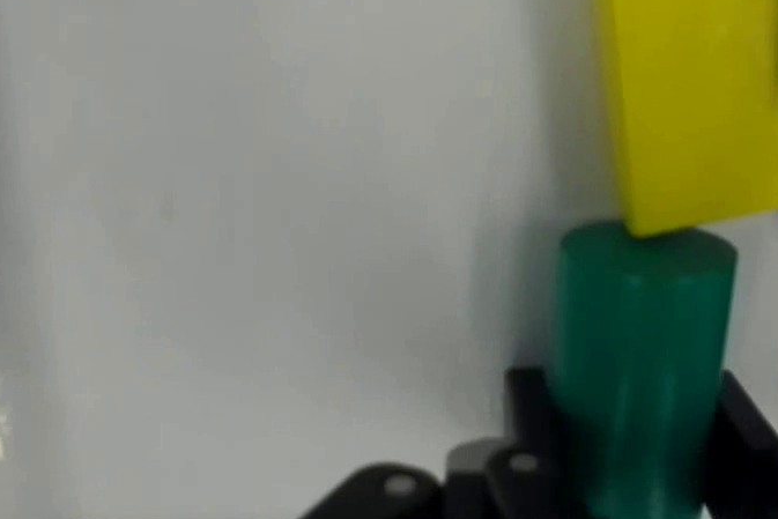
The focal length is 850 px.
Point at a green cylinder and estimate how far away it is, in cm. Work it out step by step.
Location: (644, 296)
Opposite edges: (551, 390), (712, 411)
Size in pixels = √((712 - 551)² + (411 - 390)²) = 162 px
Actual size ≈ 2.8 cm
Depth = focal length × actual size / size in pixels = 850 × 2.8 / 162 = 14.7 cm
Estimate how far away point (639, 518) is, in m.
0.150
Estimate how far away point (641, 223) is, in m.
0.138
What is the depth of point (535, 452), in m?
0.130
